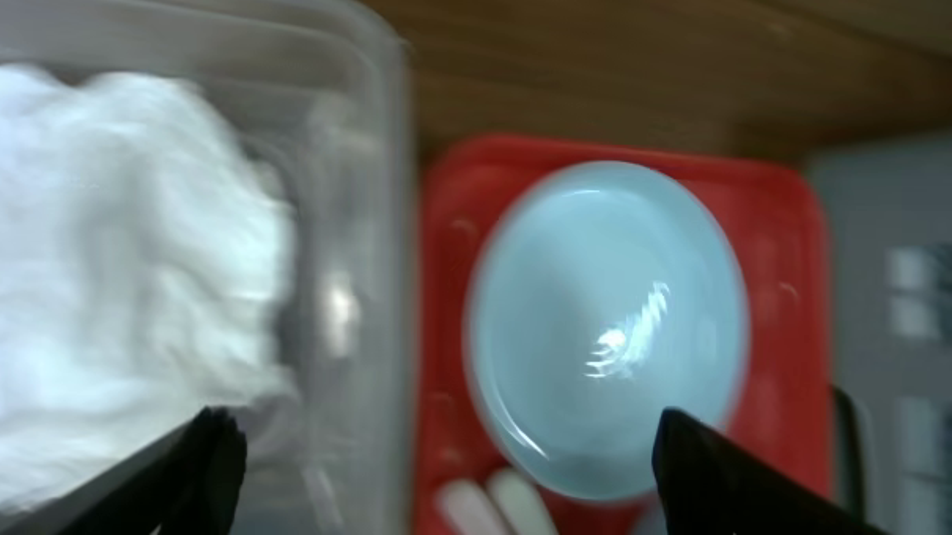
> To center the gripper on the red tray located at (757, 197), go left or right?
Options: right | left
right
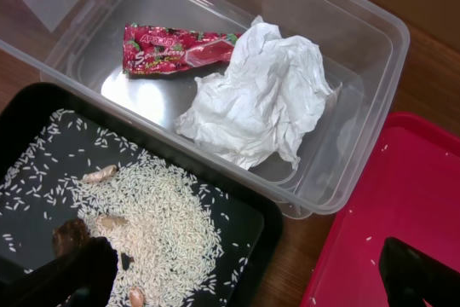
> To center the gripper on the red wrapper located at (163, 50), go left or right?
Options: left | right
left
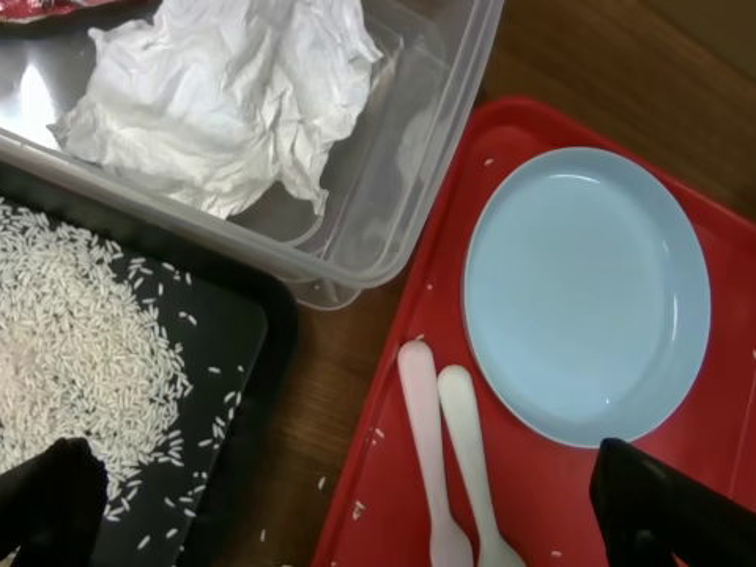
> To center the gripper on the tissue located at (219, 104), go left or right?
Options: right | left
left
